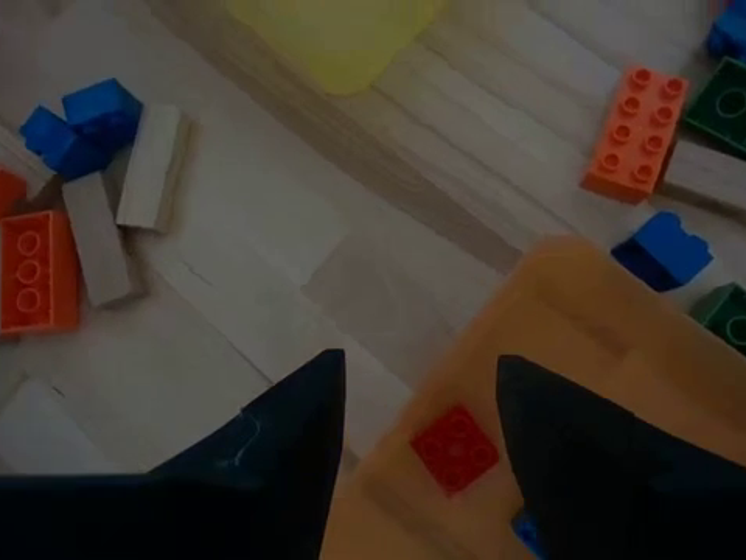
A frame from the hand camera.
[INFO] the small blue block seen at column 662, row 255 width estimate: 3.3 cm
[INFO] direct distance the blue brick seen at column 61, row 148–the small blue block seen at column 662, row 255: 31.3 cm
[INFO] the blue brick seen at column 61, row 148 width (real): 2.3 cm
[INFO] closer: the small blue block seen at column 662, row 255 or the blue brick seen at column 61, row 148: the small blue block
